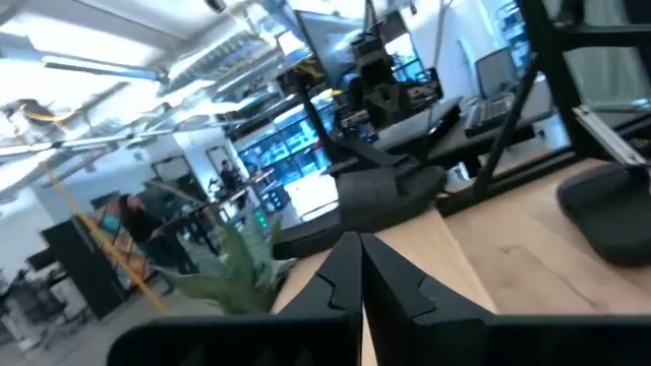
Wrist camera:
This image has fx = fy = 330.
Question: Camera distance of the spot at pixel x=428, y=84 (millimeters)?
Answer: 547 millimeters from the camera.

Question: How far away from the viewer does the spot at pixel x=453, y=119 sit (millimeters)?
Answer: The spot at pixel x=453, y=119 sits about 1300 millimeters away.

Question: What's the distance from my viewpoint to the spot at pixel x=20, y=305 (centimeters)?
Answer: The depth is 437.1 centimeters.

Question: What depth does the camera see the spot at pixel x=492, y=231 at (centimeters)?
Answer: Roughly 57.5 centimeters.

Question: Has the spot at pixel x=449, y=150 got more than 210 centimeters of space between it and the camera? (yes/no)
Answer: No.

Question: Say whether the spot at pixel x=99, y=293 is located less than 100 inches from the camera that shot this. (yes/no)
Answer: No.

